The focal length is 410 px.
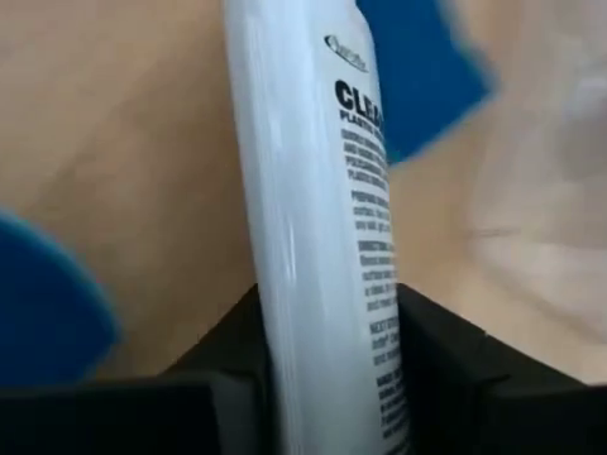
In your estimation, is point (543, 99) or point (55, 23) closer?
point (55, 23)

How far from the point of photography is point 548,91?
0.25 metres

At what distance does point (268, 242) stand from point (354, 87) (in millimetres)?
36

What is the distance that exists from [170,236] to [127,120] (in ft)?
0.13

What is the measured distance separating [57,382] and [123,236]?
44mm

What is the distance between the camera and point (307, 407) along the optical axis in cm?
6.7

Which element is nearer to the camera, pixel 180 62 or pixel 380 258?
pixel 380 258

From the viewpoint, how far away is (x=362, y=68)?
8.5 cm

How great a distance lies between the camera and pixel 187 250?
0.436 feet

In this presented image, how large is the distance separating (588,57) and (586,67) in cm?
1.0

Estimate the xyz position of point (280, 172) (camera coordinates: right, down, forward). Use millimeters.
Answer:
(-4, -9, 71)

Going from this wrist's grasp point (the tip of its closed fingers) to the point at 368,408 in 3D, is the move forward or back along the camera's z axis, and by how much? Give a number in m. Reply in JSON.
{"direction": "back", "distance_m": 0.039}

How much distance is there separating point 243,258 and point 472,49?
172mm

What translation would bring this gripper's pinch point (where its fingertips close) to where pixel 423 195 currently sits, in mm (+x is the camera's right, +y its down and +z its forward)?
(45, -34, 78)

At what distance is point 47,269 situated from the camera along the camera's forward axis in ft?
0.37

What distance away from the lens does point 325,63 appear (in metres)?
0.07

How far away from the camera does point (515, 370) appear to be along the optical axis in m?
0.06

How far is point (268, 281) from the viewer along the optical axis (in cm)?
7.1

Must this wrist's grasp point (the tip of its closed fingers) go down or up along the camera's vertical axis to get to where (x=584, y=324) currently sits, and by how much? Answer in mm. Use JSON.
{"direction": "down", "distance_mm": 37}

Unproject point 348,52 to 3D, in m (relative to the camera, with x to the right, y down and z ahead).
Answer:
(0.009, -0.035, 0.081)

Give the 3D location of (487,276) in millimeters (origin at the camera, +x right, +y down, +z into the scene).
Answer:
(90, 24, 201)

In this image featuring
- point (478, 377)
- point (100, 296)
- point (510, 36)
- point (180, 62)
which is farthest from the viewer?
point (510, 36)

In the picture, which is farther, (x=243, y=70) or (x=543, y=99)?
(x=543, y=99)

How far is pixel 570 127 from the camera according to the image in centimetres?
25.6

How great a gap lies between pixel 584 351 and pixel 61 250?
265 mm

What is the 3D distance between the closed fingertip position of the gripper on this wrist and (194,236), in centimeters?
5.5

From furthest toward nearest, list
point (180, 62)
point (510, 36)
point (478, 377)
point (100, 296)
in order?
point (510, 36) > point (180, 62) > point (100, 296) > point (478, 377)
